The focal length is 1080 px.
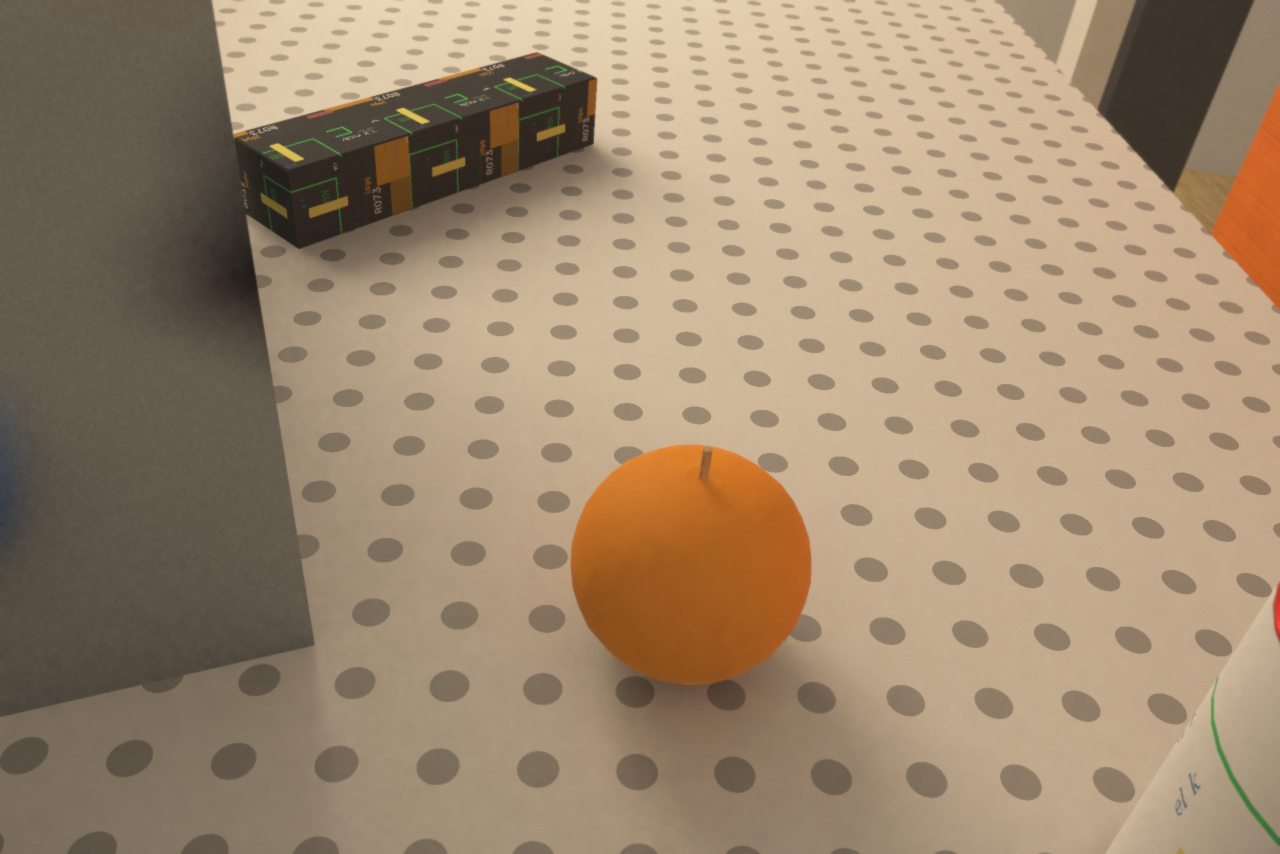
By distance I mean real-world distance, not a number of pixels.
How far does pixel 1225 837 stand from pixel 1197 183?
9.800 feet

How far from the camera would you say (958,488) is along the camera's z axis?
1.268 feet

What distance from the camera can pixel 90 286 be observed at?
0.222m

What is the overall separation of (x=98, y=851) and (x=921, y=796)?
20.4 cm

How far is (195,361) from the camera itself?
241 millimetres

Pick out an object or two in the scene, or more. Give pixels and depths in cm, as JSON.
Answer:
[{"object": "box", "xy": [411, 146], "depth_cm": 49.9}]

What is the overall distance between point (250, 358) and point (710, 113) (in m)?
0.452

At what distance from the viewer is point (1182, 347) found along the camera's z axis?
47.5 centimetres

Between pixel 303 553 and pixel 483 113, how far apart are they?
0.268 m

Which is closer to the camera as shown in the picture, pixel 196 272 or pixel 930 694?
pixel 196 272

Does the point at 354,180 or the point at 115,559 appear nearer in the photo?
the point at 115,559

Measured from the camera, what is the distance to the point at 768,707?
0.304 meters

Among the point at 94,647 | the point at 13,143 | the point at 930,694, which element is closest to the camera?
the point at 13,143

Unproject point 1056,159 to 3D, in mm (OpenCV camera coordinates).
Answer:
(243, -156, 630)

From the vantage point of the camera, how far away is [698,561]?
0.886 ft

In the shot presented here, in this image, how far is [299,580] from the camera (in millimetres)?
291

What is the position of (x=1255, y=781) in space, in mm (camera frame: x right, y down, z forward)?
(113, 65, 198)

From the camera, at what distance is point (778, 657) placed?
1.045 ft
